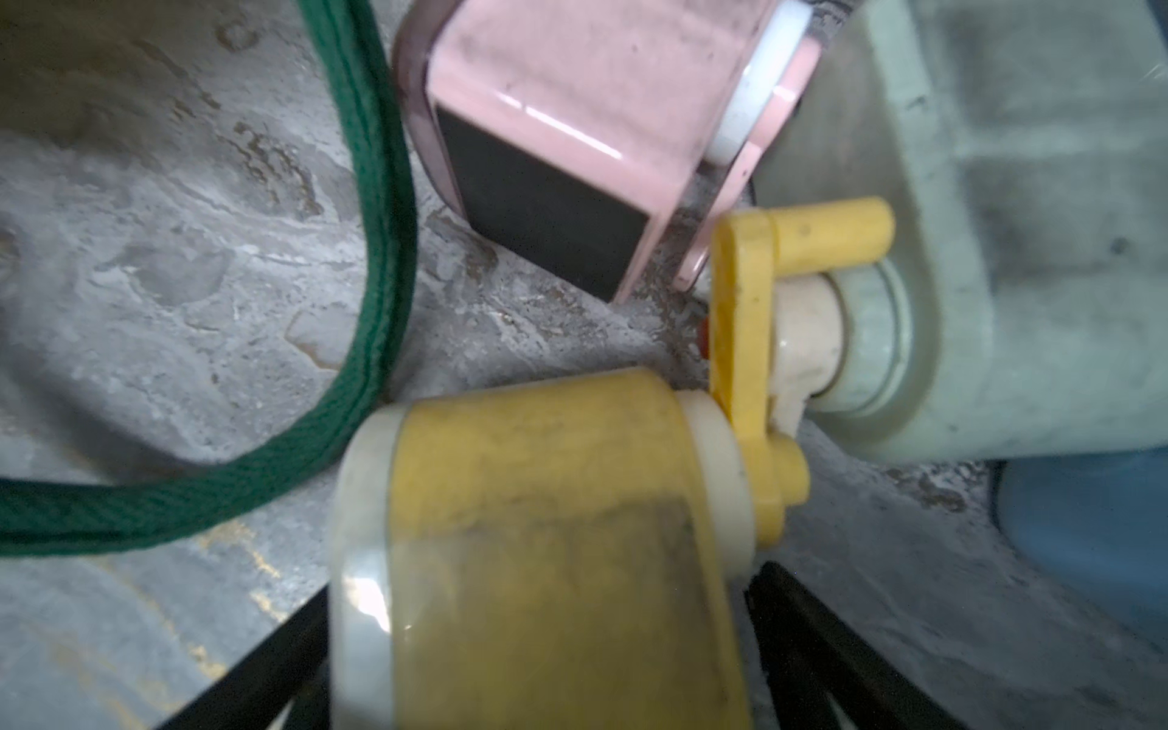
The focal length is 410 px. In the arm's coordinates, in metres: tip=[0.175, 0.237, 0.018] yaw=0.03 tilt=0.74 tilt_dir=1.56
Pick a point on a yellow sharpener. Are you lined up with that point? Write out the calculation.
Yellow sharpener: at (537, 480)
Going straight down, the gripper lands at: (573, 593)
Gap right in the picture ≈ -0.007 m
Gap up in the picture ≈ 0.023 m
Picture right, in the arm's axes = (cos(yaw), sin(yaw)) = (cos(0.03), sin(0.03)) = (1.000, 0.030)
Picture up, in the arm's axes = (-sin(yaw), cos(yaw)) = (-0.030, 1.000)
Move = gap right × picture right + gap up × picture up = -0.007 × (1.000, 0.030) + 0.023 × (-0.030, 1.000) = (-0.008, 0.023) m
Goal = tip + move = (0.175, 0.237) + (-0.008, 0.023) = (0.167, 0.260) m
Length of the move = √((-0.008)² + 0.023²) = 0.024 m
Lined up (within 0.02 m)? 0.024 ≥ 0.02, so no
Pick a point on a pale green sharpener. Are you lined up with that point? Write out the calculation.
Pale green sharpener: at (1011, 252)
Going straight down, the gripper lands at: (573, 593)
Gap right in the picture ≈ 0.069 m
Gap up in the picture ≈ 0.057 m
Picture right, in the arm's axes = (cos(yaw), sin(yaw)) = (cos(0.03), sin(0.03)) = (1.000, 0.030)
Picture up, in the arm's axes = (-sin(yaw), cos(yaw)) = (-0.030, 1.000)
Move = gap right × picture right + gap up × picture up = 0.069 × (1.000, 0.030) + 0.057 × (-0.030, 1.000) = (0.067, 0.059) m
Goal = tip + move = (0.175, 0.237) + (0.067, 0.059) = (0.242, 0.296) m
Length of the move = √(0.067² + 0.059²) = 0.089 m
Lined up (within 0.02 m)? 0.089 ≥ 0.02, so no
